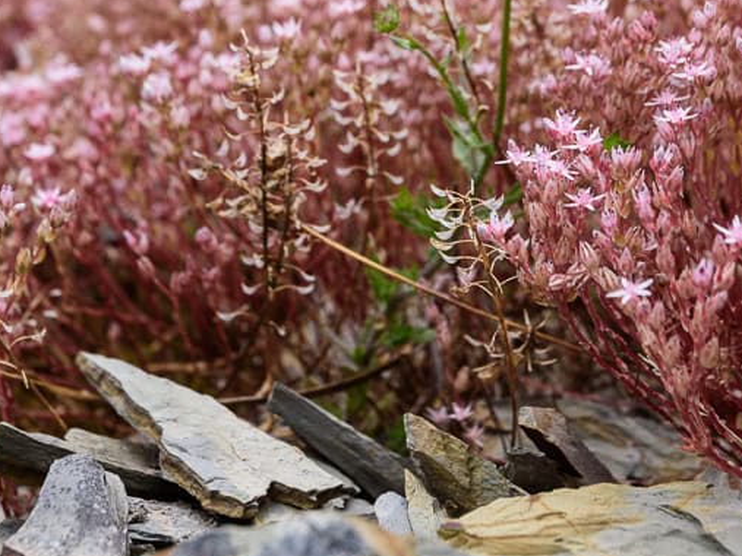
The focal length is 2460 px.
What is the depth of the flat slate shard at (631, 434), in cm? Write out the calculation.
Edge pixels: (557, 407), (702, 462)
Physical size ~ 4.3 cm
Size in pixels = sqrt((702 - 557)**2 + (462 - 407)**2) = 155 px
Depth = focal length * physical size / size in pixels = 2460 * 4.3 / 155 = 68.2 cm
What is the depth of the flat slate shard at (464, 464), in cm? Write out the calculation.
Edge pixels: (404, 416), (494, 501)
Physical size ~ 3.2 cm
Size in pixels = sqrt((494 - 404)**2 + (501 - 416)**2) = 124 px
Depth = focal length * physical size / size in pixels = 2460 * 3.2 / 124 = 63.5 cm
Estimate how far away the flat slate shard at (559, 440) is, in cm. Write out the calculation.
Edge pixels: (525, 406), (599, 483)
Physical size ~ 2.9 cm
Size in pixels = sqrt((599 - 525)**2 + (483 - 406)**2) = 107 px
Depth = focal length * physical size / size in pixels = 2460 * 2.9 / 107 = 66.7 cm
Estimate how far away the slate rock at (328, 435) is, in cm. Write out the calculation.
Edge pixels: (267, 405), (404, 490)
Physical size ~ 4.3 cm
Size in pixels = sqrt((404 - 267)**2 + (490 - 405)**2) = 161 px
Depth = focal length * physical size / size in pixels = 2460 * 4.3 / 161 = 65.7 cm
